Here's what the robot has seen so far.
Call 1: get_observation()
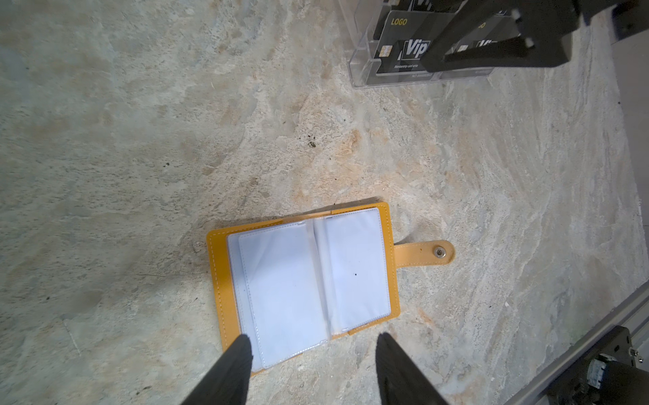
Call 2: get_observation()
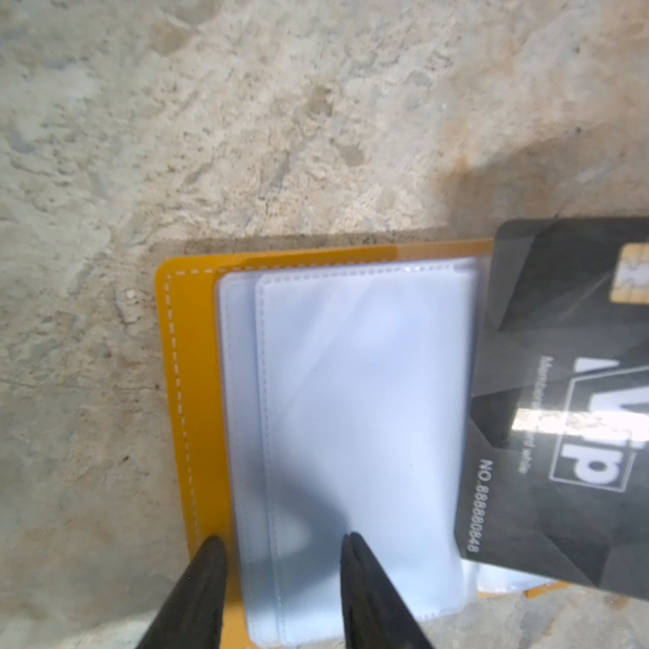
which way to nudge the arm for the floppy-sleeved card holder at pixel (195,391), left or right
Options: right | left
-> left
